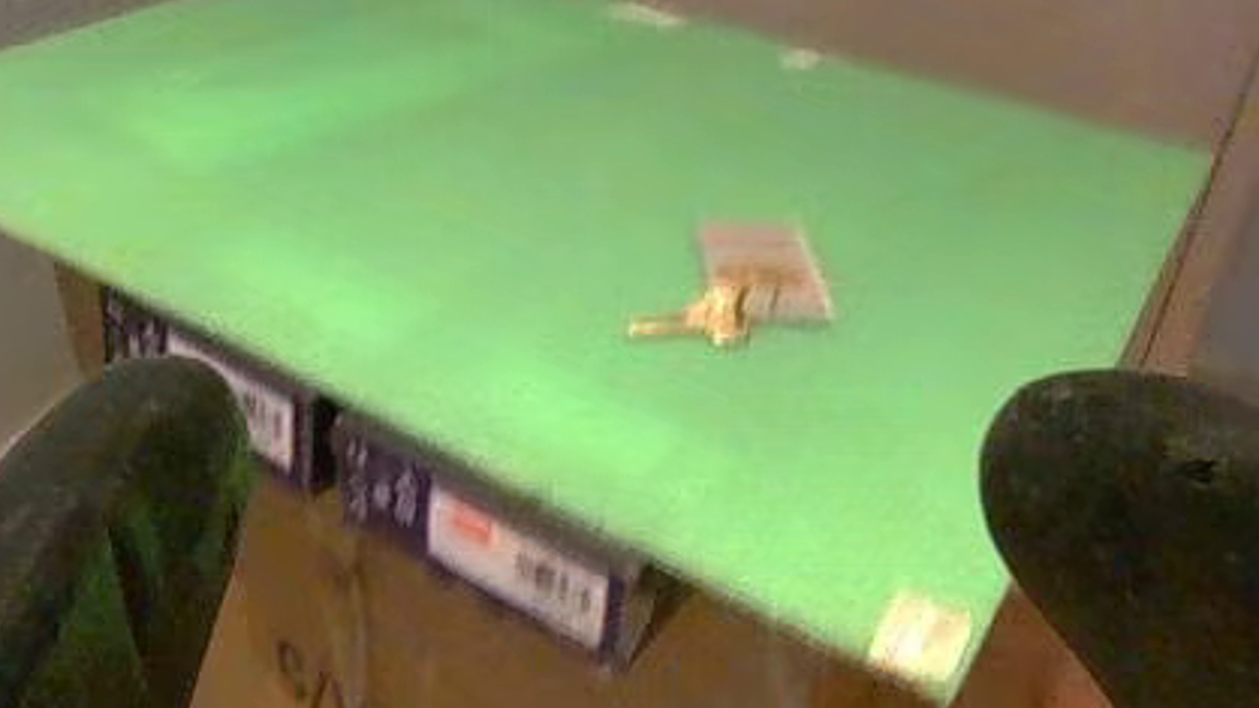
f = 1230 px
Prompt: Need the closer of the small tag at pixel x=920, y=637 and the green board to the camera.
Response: The small tag

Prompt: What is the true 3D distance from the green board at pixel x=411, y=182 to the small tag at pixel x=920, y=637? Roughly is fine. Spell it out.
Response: Thirty-three centimetres

